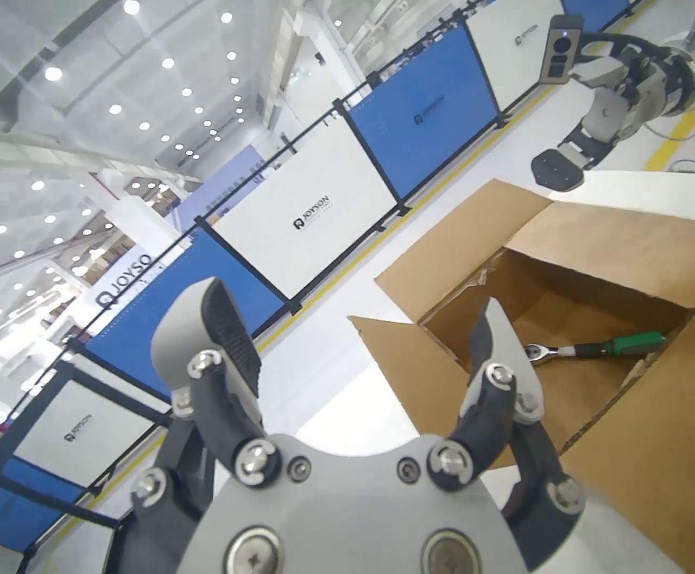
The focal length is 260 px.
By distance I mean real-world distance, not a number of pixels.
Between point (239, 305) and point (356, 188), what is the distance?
1.496 meters

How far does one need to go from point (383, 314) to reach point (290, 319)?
3.550 ft

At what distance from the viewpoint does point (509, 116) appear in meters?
2.580

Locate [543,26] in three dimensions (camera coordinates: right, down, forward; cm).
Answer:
(192.0, -263.8, 230.8)

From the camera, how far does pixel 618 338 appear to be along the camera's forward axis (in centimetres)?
34.8

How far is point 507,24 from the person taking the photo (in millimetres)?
2203

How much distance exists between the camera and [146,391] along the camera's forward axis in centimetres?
226.5

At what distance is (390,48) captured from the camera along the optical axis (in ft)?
19.486

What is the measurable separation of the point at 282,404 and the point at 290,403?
0.075 metres

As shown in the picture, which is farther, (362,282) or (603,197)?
(362,282)

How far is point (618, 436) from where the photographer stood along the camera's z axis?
18.1 centimetres

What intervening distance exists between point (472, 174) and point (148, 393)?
3.533m

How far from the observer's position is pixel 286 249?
2.337m

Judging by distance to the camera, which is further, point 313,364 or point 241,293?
point 241,293

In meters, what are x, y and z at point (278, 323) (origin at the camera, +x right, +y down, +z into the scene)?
(-0.741, 0.361, 2.543)

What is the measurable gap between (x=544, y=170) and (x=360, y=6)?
331.32 inches

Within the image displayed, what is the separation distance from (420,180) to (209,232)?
197.6 cm

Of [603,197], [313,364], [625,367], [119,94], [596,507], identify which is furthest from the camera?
[119,94]

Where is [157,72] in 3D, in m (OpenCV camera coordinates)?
(-4.366, -4.723, 5.296)

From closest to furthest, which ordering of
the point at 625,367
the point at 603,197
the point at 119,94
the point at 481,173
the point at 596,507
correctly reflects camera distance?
the point at 596,507, the point at 625,367, the point at 603,197, the point at 481,173, the point at 119,94

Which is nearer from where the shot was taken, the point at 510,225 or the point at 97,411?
the point at 510,225

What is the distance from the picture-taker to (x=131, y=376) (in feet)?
7.151

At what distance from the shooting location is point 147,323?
82.42 inches
